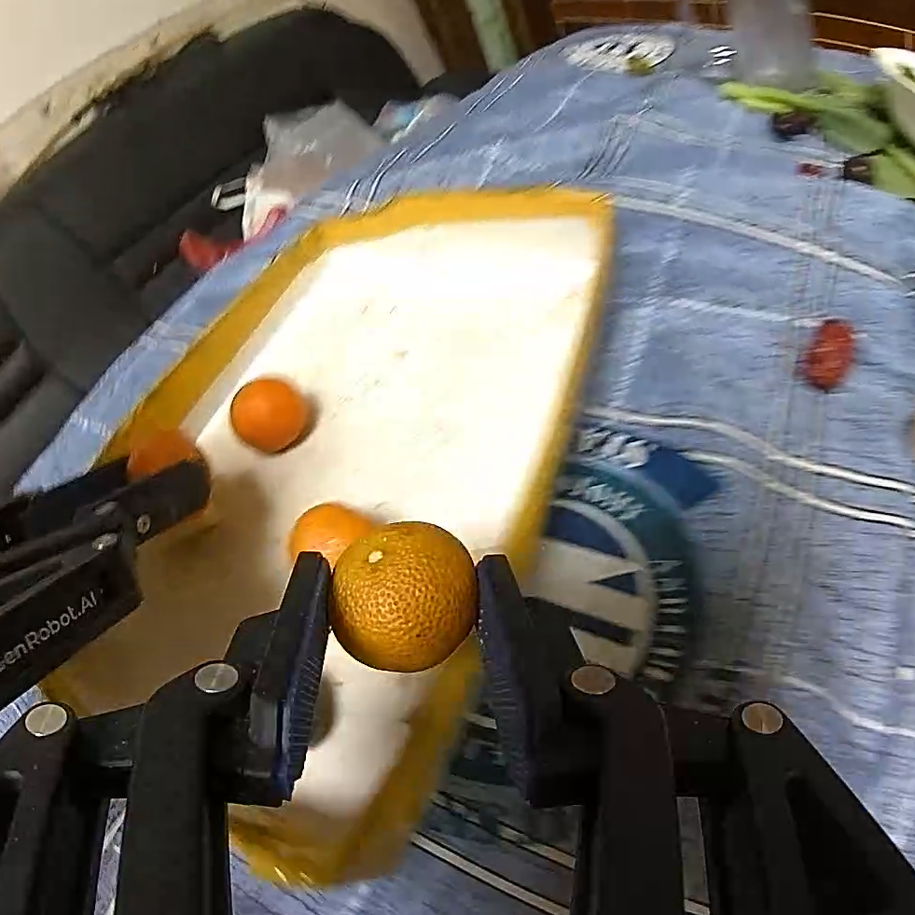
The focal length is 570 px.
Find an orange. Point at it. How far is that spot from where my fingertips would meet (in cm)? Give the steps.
Where the fingertips would meet: at (401, 577), depth ≈ 12.9 cm
Orange: at (402, 607), depth ≈ 10.5 cm
Forward = object depth − fingertip depth = 10.5 − 12.9 = -2.4 cm
Right of the fingertips ≈ 0.0 cm
Down from the fingertips ≈ -0.1 cm
Straight-line distance = √(forward² + right² + down²) = √((-2.4)² + 0.0² + (-0.1)²) = 2.4 cm
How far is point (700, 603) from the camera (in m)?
0.15
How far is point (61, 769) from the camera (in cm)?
5.4
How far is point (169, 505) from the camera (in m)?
0.17
